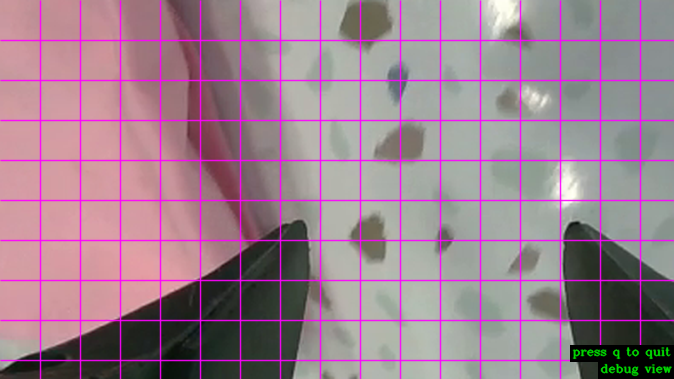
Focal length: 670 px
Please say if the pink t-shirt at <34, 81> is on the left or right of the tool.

Looks like left.

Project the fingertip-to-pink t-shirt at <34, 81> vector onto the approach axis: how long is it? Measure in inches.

I'd say 3.3 in.

